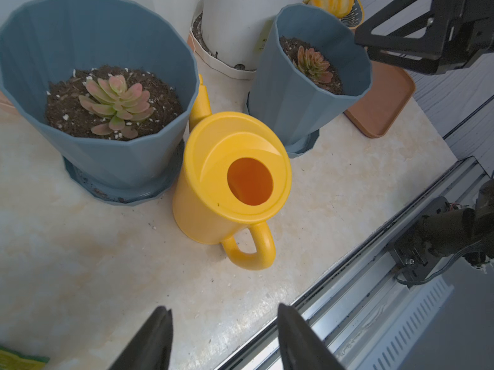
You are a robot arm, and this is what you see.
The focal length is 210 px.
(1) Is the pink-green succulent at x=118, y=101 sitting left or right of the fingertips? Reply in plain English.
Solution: In the photo, the pink-green succulent at x=118, y=101 is found to the left of the gripper.
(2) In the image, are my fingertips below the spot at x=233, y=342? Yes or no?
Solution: No.
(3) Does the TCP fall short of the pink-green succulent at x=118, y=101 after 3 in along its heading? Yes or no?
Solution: yes
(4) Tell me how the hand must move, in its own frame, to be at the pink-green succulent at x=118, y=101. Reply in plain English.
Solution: In the end effector's own frame, reaching the pink-green succulent at x=118, y=101 takes a move of 3.5 in to the left, 2.7 in up and 5.4 in forward.
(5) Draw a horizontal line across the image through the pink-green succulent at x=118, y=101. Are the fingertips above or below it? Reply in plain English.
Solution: The fingertips appear below the pink-green succulent at x=118, y=101 in the image.
